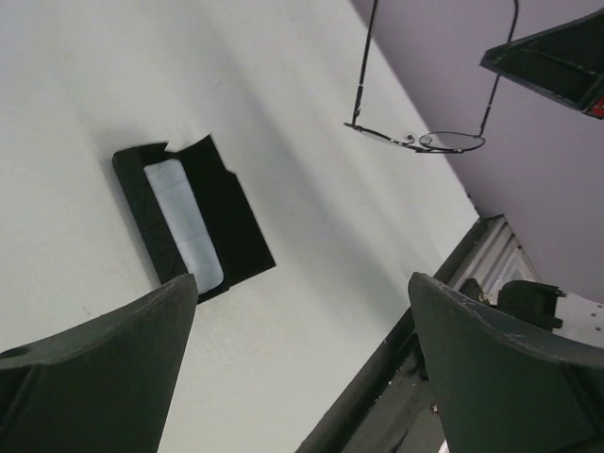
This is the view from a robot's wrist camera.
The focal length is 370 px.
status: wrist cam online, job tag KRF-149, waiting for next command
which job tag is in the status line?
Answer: The job tag is KRF-149.
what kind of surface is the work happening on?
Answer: It's a plain white, flat surface, like a tabletop.
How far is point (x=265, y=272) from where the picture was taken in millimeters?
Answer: 421 millimetres.
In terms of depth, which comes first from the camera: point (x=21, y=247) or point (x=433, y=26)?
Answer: Point (x=21, y=247).
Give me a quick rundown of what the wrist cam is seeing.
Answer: A black case with its lid open and a pale panel inside lies on a white surface. A pair of thin-framed glasses is at the upper right, next to a dark object with a bit of red on it. Two dark gripper fingers show along the bottom, and there are some dark items past the edge of the surface.
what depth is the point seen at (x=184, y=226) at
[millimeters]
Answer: 374 millimetres.
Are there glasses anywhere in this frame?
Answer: Yes, a thin-framed pair is visible near the top right.
